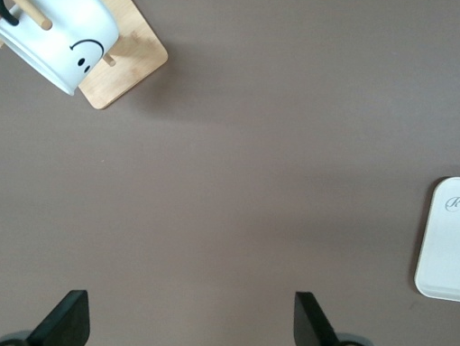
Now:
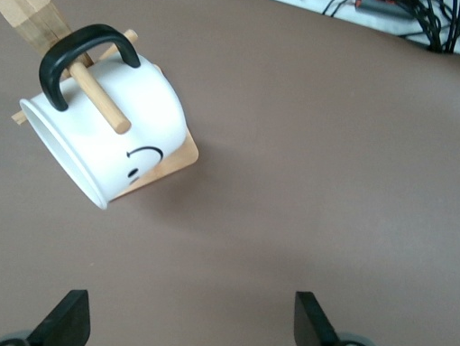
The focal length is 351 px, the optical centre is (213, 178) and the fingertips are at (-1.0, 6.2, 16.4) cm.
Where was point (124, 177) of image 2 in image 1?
[75, 66]
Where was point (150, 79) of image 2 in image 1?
out of view
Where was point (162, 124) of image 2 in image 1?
[92, 20]
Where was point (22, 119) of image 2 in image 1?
[0, 43]
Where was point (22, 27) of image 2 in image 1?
out of view
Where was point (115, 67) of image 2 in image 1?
out of view
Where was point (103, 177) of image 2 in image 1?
[56, 68]
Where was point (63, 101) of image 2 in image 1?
[13, 18]
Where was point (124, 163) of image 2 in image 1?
[69, 54]
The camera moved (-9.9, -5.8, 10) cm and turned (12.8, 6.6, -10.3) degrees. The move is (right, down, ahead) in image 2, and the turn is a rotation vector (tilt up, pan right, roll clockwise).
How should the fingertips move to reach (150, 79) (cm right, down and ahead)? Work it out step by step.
Same point in image 1: out of view, so can't triangulate
Depth by eye ≈ 24.0 cm
Right of the camera = (x − centre x) × depth ÷ focal length = (150 − 213) × 24.0 ÷ 351 = -4.3 cm
Down from the camera = (y − centre y) × depth ÷ focal length = (79 − 178) × 24.0 ÷ 351 = -6.8 cm
From the fingertips = (right, down, depth) − fingertips = (-4.3, -6.8, 24.0) − (-1.0, 6.2, 16.4) = (-3.3, -13.0, 7.6) cm
If I closed now, would that point be between the fingertips? no
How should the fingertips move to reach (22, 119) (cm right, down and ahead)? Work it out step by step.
Same point in image 1: (0, 43)
Lens distortion: small
Corrected for the turn = (0, 43) rotated by (-12.8, -6.6, 10.3) degrees = (-20, 82)
Shift in x = -20 − 22 = -42 px
Pixels from centre = -20 − 213 = -233 px
Depth = (focal length × move right − pixels from centre × move ahead) ÷ shift = (351 × (-9.9) − (-233) × 10) ÷ (-42) = (-3474.9 − (-2330)) ÷ (-42) = -1144.9 ÷ (-42) = 27.3 cm
Right of the camera ≈ -15.1 cm
Down from the camera ≈ -4.6 cm
From the fingertips = (right, down, depth) − fingertips = (-15.1, -4.6, 27.3) − (-1.0, 6.2, 16.4) = (-14.1, -10.8, 10.9) cm
If I closed now, would that point be between the fingertips? no
